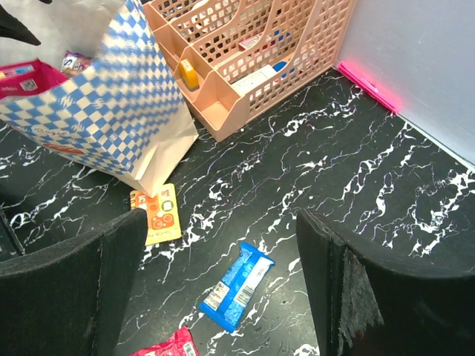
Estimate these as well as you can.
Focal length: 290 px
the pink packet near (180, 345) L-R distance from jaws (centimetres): 7.7 to the left
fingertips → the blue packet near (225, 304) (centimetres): 33.9
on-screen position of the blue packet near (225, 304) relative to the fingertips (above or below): below
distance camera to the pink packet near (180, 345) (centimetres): 43.0
